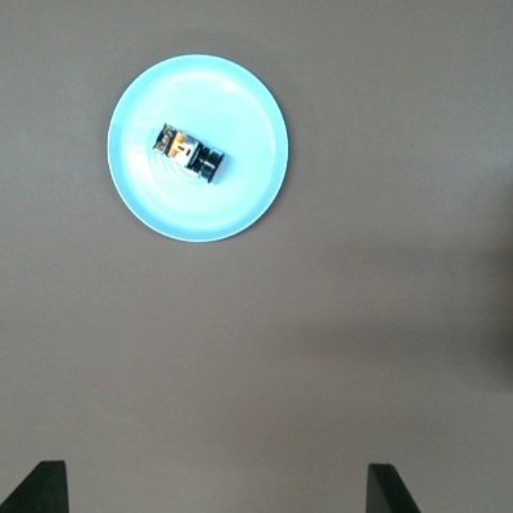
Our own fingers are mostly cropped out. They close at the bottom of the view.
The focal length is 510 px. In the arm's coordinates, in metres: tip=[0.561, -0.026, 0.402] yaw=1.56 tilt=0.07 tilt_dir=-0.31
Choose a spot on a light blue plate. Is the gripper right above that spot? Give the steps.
Light blue plate: pixel (201, 95)
Where the gripper would land: (247, 297)
Gap right in the picture ≈ -0.042 m
Gap up in the picture ≈ 0.212 m
Picture right, in the arm's axes = (cos(yaw), sin(yaw)) = (cos(1.56), sin(1.56)) = (0.011, 1.000)
Picture up, in the arm's axes = (-sin(yaw), cos(yaw)) = (-1.000, 0.011)
Move = gap right × picture right + gap up × picture up = -0.042 × (0.011, 1.000) + 0.212 × (-1.000, 0.011) = (-0.212, -0.040) m
Goal = tip + move = (0.561, -0.026) + (-0.212, -0.040) = (0.349, -0.066) m
Distance to move = √((-0.212)² + (-0.040)²) = 0.216 m
Lined up (within 0.02 m)? 0.216 ≥ 0.02, so no
